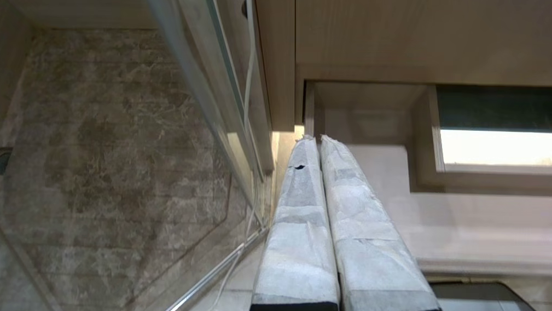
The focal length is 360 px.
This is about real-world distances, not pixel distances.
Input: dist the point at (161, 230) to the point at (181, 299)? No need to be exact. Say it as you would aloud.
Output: Nineteen centimetres
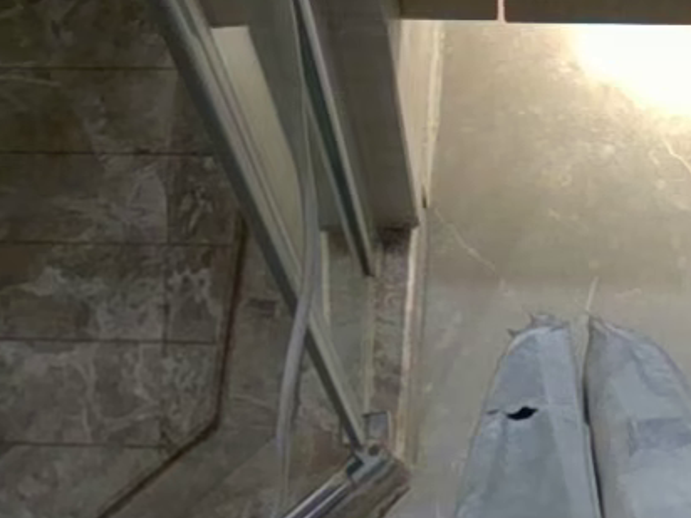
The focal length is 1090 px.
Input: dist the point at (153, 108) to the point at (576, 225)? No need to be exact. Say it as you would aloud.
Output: Thirty-three centimetres
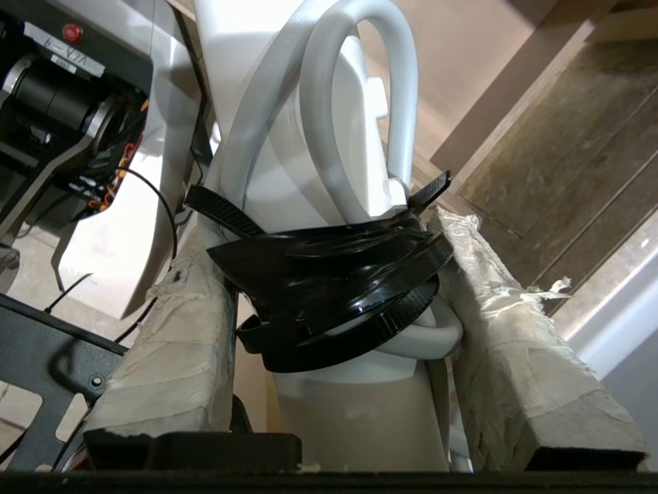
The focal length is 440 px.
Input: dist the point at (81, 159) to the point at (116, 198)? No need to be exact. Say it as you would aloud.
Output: Nine centimetres
